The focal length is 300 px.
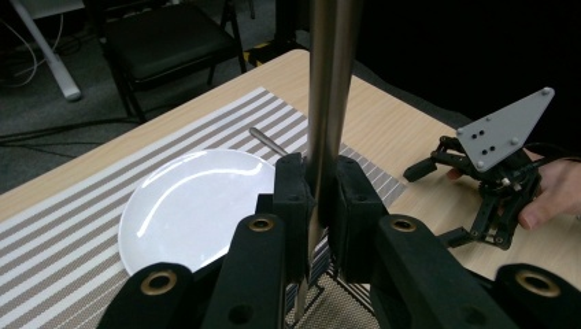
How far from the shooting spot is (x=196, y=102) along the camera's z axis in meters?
0.50

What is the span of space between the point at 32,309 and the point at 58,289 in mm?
24

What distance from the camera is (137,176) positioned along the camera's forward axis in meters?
0.40

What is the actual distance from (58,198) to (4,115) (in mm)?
1488

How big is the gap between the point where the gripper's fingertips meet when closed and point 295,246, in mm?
38

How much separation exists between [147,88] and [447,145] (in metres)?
0.90

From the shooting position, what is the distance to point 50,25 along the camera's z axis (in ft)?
5.79

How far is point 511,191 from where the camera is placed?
11.77 inches

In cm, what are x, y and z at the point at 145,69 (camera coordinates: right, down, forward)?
(-45.0, -29.8, 92.1)

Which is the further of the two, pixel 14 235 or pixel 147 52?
pixel 147 52

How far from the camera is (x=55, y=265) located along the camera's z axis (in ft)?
1.05

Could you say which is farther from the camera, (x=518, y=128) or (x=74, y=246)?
(x=74, y=246)

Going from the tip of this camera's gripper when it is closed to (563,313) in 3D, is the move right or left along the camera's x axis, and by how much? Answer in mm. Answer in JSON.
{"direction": "right", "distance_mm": 36}

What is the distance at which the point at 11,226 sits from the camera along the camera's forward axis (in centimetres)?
34.6

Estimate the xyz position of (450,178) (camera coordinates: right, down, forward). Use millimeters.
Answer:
(210, 19, 390)

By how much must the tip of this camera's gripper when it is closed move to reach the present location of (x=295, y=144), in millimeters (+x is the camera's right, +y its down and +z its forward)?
(-3, -37, 327)

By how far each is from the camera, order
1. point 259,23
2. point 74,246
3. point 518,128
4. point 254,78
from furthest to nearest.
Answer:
point 259,23 > point 254,78 > point 74,246 > point 518,128

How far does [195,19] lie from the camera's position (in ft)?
3.67

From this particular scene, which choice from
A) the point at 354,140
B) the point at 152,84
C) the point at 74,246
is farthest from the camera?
the point at 152,84

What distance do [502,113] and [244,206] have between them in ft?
0.94

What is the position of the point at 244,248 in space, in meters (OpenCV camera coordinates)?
(-0.010, 0.018, 0.063)

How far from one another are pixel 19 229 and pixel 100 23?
0.71 metres

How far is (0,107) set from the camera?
1427 mm

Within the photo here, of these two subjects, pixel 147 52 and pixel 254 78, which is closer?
pixel 254 78

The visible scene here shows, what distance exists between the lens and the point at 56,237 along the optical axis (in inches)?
13.36

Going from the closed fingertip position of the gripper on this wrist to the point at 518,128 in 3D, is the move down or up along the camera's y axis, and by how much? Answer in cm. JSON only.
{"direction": "up", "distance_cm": 4.0}

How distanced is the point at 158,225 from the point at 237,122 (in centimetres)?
19.7
